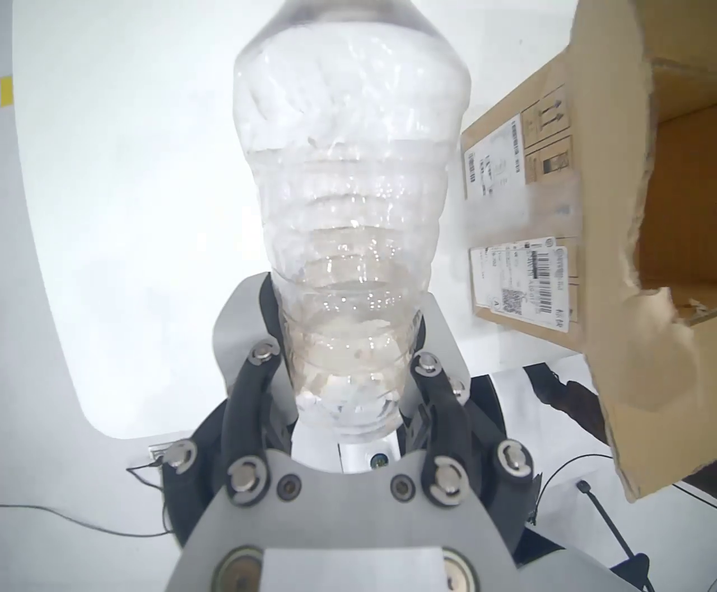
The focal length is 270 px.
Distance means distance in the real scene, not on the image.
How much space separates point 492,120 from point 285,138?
27.4 centimetres

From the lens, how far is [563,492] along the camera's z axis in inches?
50.89

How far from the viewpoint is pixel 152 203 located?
0.290 meters

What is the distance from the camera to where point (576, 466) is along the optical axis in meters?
1.283

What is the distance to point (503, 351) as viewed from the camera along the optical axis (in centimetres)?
38.5

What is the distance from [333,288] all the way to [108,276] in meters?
0.340

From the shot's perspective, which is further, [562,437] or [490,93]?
[562,437]

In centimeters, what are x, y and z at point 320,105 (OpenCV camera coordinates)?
(-0.7, -5.1, 7.0)

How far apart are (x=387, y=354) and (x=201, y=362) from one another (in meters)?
0.303

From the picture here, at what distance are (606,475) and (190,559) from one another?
212.1 centimetres

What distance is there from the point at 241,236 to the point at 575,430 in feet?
5.670

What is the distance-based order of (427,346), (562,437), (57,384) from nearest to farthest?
1. (427,346)
2. (57,384)
3. (562,437)

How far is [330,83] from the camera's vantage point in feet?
0.222

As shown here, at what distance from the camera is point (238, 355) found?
0.094 m

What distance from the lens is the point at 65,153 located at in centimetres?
26.7

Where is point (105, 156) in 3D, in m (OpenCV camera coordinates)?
(-0.268, -0.156, 0.275)

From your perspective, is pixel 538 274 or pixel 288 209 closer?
pixel 288 209

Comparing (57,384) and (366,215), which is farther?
(57,384)

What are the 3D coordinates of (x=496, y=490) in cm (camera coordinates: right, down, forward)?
(3.6, 4.7, 6.2)

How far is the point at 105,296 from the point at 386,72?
0.375m

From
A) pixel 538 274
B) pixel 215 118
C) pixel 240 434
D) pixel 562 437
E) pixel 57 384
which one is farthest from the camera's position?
pixel 562 437

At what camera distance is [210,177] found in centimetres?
29.6

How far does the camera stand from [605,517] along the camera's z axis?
3.971ft
